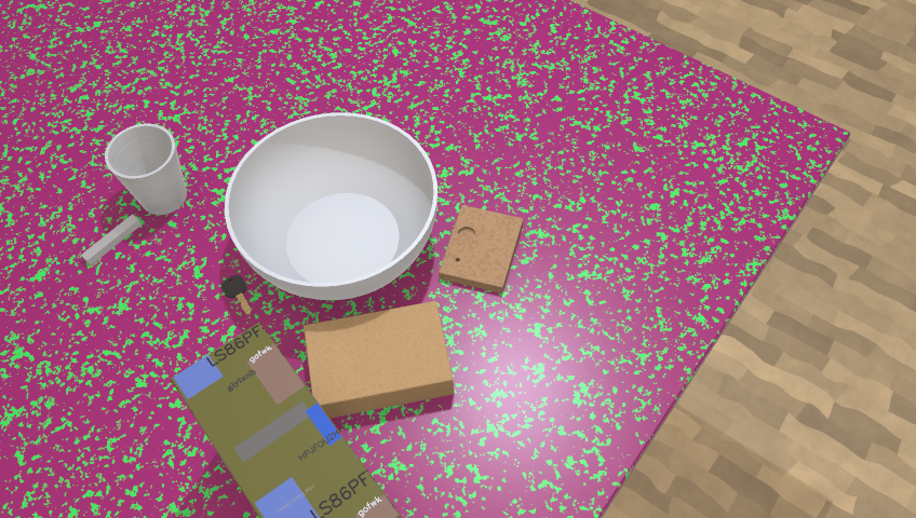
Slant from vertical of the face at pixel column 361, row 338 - 90°
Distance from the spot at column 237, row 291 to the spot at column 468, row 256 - 0.23 m
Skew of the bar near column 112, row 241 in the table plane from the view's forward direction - 44°
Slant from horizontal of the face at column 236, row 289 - 1°
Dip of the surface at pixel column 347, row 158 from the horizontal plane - 57°
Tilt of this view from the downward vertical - 32°
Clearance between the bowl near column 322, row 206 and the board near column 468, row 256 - 0.03 m
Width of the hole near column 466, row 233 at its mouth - 0.02 m
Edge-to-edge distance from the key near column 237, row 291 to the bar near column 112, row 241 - 0.12 m
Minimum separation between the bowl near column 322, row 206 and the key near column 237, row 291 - 0.03 m
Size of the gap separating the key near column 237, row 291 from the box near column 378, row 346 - 0.07 m
